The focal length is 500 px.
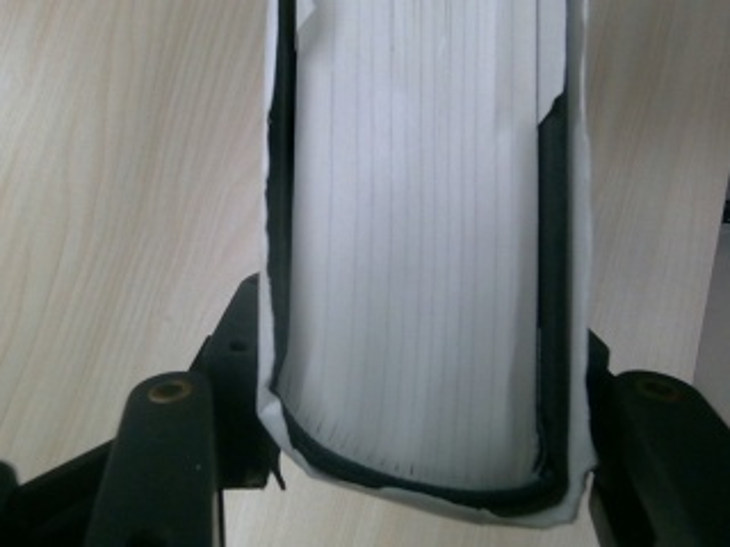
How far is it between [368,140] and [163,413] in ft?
0.160

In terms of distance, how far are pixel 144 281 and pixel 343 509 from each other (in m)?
0.167

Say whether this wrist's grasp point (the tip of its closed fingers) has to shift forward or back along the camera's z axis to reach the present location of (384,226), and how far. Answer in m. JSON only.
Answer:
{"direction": "back", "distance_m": 0.039}

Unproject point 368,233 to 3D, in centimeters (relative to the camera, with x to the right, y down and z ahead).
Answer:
(0.0, -0.6, 7.5)

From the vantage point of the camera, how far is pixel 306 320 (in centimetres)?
7.7

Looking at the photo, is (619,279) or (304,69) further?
(619,279)

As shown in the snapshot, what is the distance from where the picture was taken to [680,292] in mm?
274

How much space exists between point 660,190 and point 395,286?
267mm

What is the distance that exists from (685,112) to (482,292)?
28.7 centimetres

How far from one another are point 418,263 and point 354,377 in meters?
0.020

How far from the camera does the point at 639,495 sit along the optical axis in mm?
62

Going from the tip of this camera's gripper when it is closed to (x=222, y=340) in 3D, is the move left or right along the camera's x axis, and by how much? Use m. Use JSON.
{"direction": "left", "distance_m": 0.027}

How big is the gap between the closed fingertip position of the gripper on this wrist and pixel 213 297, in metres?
0.186

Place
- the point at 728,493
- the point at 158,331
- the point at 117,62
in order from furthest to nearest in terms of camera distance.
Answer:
the point at 117,62 > the point at 158,331 > the point at 728,493

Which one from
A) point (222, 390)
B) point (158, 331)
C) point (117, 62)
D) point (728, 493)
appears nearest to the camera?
point (728, 493)

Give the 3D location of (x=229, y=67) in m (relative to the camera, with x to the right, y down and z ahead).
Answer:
(-0.083, -0.126, 0.299)

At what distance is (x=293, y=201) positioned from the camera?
3.08 inches

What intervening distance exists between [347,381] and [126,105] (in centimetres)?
28.8

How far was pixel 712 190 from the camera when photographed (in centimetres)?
28.2

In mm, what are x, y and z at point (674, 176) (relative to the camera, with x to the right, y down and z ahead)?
(172, -54, 284)

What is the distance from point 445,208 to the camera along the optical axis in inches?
2.91

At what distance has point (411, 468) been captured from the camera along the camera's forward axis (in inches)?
2.92

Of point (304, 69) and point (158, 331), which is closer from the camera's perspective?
point (304, 69)

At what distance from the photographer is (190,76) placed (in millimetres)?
298

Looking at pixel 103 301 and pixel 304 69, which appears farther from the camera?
pixel 103 301

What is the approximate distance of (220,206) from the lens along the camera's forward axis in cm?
28.5

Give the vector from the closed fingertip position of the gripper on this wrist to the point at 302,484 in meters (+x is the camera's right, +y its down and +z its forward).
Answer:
(-0.037, 0.105, 0.147)
